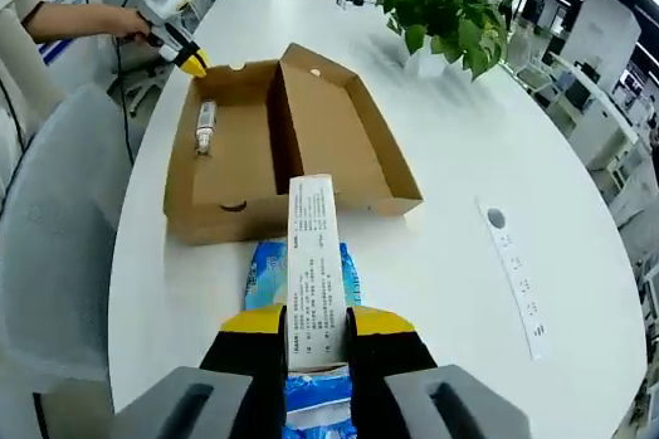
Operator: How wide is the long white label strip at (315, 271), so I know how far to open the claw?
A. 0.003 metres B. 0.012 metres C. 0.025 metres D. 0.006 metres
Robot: C
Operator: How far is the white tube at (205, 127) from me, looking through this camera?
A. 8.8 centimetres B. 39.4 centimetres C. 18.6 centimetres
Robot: B
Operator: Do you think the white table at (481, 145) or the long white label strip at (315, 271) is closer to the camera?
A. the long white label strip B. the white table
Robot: A
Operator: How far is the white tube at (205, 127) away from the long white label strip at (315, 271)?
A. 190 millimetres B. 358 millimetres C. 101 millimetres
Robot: B
